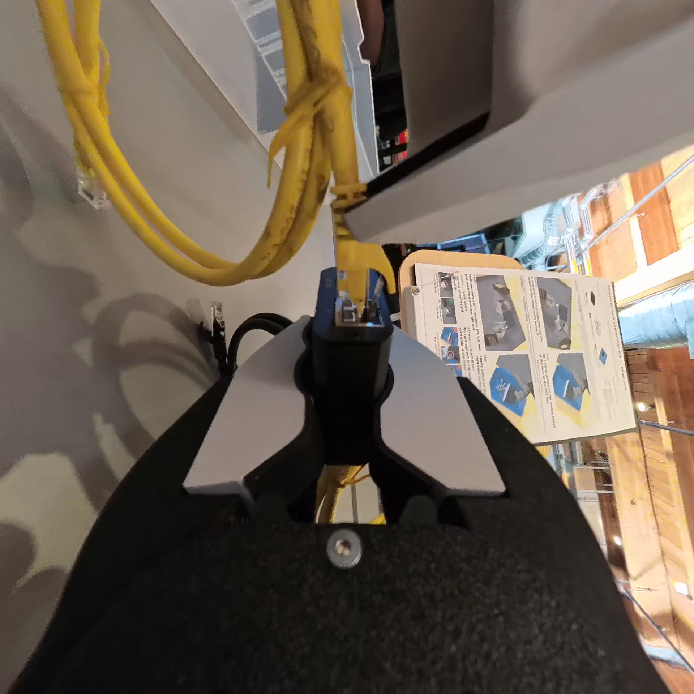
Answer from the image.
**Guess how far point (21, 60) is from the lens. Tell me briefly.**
I'd estimate 12.3 centimetres.

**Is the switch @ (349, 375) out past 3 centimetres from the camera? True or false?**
true

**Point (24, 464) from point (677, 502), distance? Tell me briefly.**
I get 497.4 centimetres.

